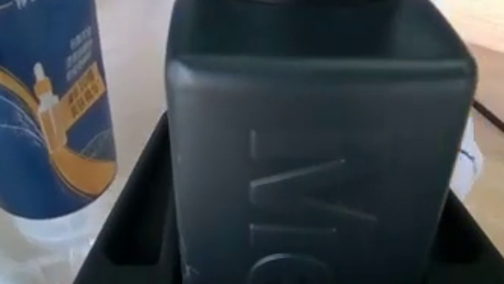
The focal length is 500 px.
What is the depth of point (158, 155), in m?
0.102
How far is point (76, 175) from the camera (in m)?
0.213
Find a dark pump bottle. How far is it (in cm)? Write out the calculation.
Position in the image: (322, 66)
Edge pixels: (169, 105), (469, 105)
Span in pixels = 469 - 169 = 300 px
Actual span ~ 3.3 cm
Depth = focal length * actual span / span in pixels = 500 * 3.3 / 300 = 5.5 cm
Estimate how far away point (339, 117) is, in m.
0.055
